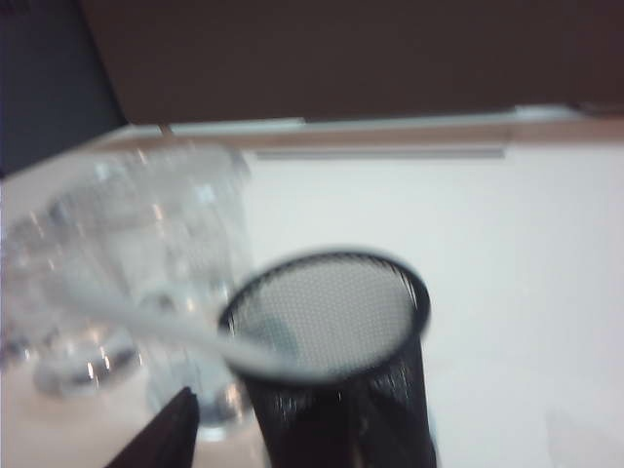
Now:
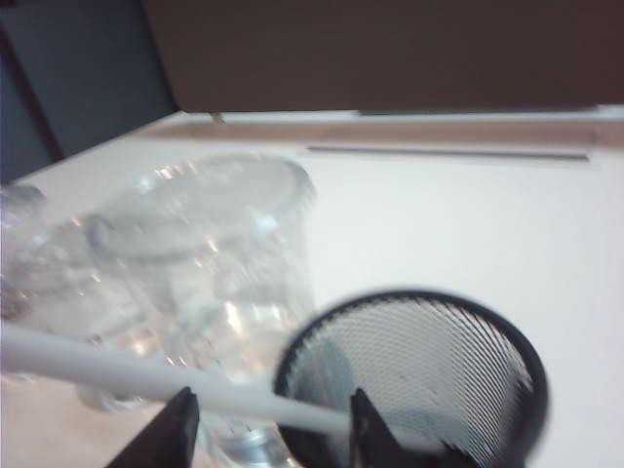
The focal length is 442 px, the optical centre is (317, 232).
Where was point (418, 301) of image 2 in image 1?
[340, 257]
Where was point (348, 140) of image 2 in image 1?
[294, 146]
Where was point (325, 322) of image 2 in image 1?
[262, 279]
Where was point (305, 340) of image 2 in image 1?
[246, 294]
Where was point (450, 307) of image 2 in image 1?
[365, 259]
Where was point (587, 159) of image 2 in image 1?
[503, 153]
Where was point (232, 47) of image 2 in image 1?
[179, 61]
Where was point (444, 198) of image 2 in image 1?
[380, 192]
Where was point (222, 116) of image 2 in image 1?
[172, 127]
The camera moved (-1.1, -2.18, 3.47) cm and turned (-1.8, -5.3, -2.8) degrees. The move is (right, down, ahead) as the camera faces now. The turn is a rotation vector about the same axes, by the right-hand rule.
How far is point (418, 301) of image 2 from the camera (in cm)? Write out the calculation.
Same point in image 1: (340, 257)
Lens distortion: small
Corrected for the turn = (340, 257) rotated by (1.8, 5.3, 2.8) degrees = (380, 245)
Parallax in y = 245 − 301 = -56 px
Pixels from centre = 245 − 232 = 13 px
Depth = (focal length × move down − pixels from centre × move ahead) / parallax = (442 × (-2.18) − 13 × 3.47) / (-56) = (-963.56 − 45.11) / (-56) = -1008.67 / (-56) = 18.0 cm
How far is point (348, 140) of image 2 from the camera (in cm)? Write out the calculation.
Same point in image 1: (294, 146)
Lens distortion: small
Corrected for the turn = (294, 146) rotated by (1.8, 5.3, 2.8) degrees = (339, 131)
Parallax in x = 339 − 348 = -9 px, too small to triangulate
Depth by eye ≈ 68.5 cm
